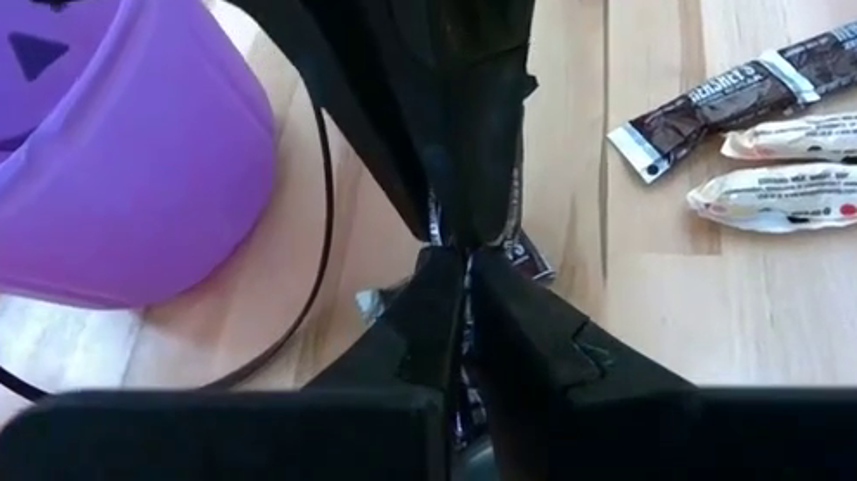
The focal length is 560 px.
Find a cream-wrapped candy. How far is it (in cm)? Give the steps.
Pixel: (785, 198)
Edge pixels: (805, 165), (811, 228)
Size in the image = √((811 − 805)² + (228 − 165)²) = 63 px
True size ≈ 2.4 cm
Distance = focal length × true size ÷ size in the image = 560 × 2.4 ÷ 63 = 21.3 cm
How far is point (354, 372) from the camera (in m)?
0.061
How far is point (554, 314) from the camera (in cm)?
7.7
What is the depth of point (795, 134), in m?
0.218
